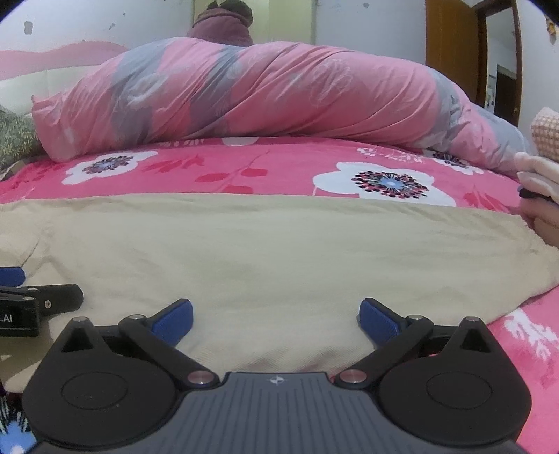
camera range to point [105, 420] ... 35 millimeters
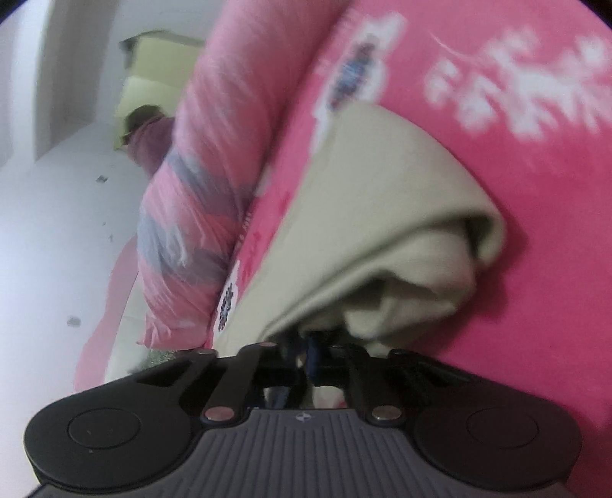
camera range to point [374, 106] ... 191 millimeters
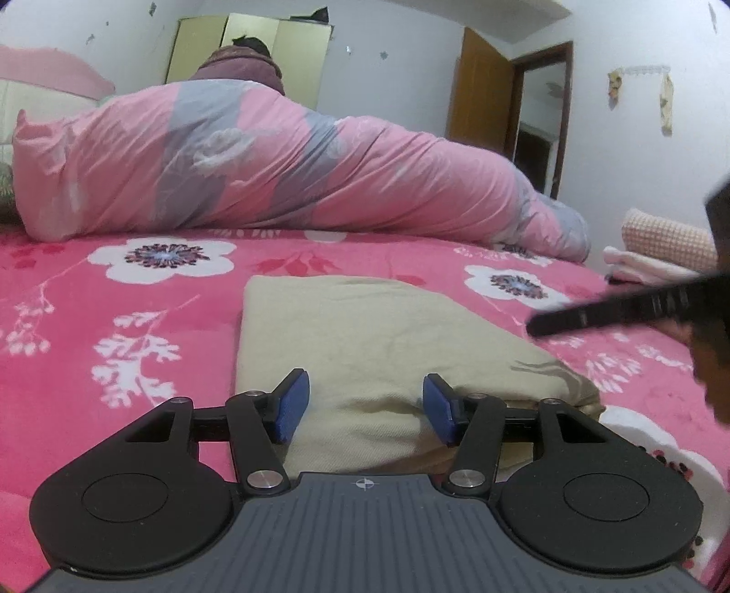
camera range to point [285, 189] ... 609 millimeters
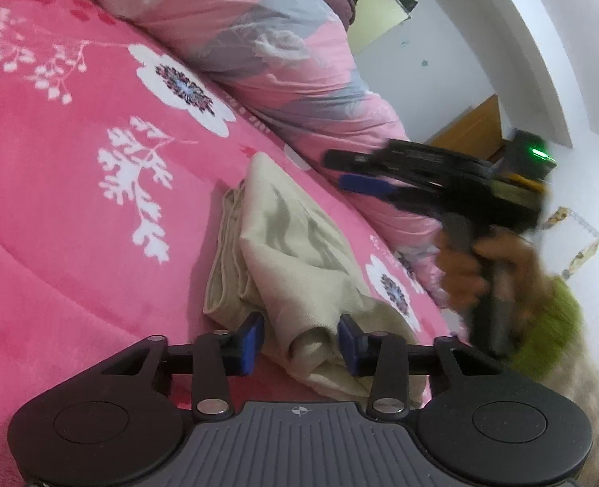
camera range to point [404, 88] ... 2197 millimeters
